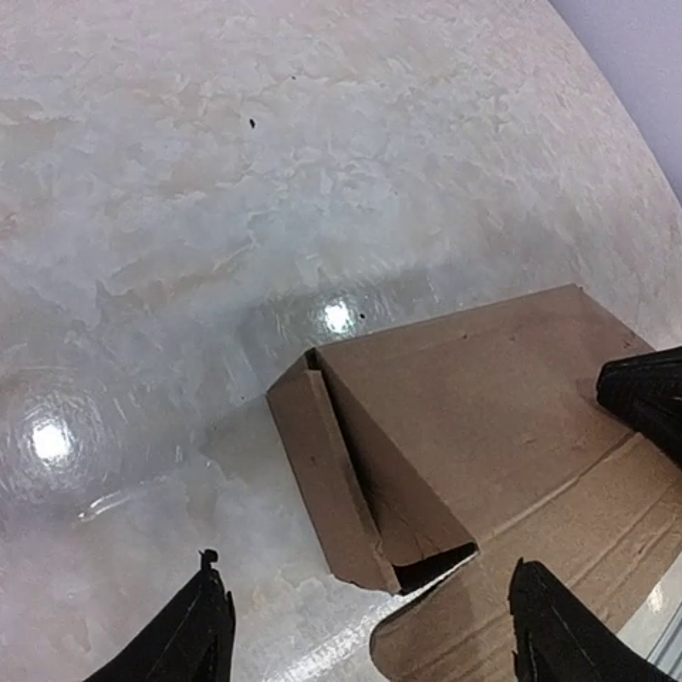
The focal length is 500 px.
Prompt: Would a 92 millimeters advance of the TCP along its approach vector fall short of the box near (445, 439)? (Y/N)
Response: N

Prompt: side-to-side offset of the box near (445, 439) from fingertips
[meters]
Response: Right by 0.026 meters

